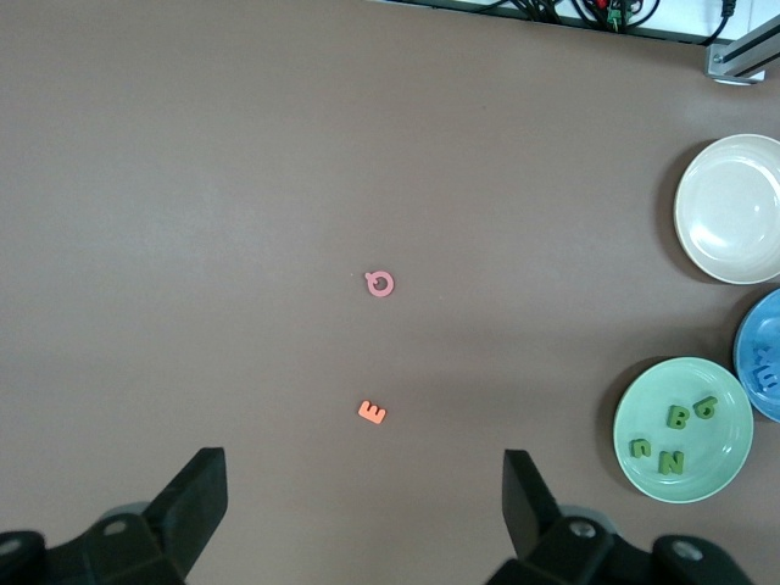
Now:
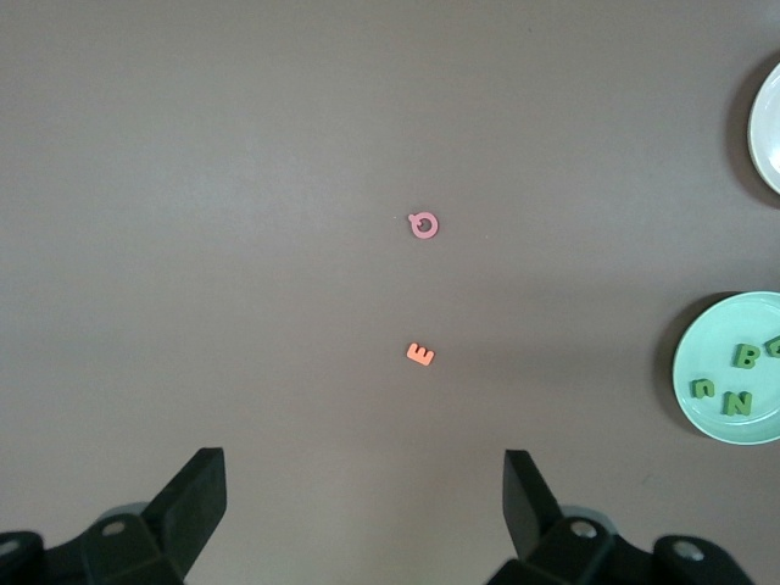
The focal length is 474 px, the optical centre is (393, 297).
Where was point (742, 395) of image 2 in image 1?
[675, 454]
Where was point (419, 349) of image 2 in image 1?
[371, 407]
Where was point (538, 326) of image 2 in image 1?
[488, 385]
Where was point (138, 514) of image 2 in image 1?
on the gripper
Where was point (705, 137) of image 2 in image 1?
[638, 214]
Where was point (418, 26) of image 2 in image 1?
[381, 95]
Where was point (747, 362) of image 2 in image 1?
[679, 423]
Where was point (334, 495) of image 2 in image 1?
[276, 562]
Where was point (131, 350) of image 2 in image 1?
[59, 403]
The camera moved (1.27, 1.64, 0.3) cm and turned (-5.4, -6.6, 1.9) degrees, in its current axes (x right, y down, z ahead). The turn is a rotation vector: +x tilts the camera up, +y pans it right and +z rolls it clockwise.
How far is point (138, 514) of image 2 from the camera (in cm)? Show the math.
Match in image 1: it moves with the camera, so can't triangulate
Estimated depth ~ 11.3 cm
